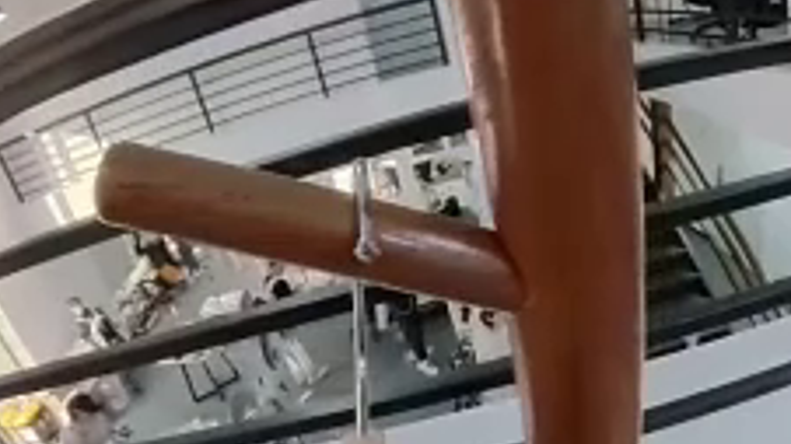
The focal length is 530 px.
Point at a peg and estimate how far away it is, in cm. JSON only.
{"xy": [236, 204], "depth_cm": 9.2}
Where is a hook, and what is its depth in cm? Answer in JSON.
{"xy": [362, 235], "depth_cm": 9.8}
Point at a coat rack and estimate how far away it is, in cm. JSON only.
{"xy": [540, 57], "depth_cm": 8.7}
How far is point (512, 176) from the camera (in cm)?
10.2
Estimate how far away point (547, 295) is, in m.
0.11
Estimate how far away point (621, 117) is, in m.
0.09
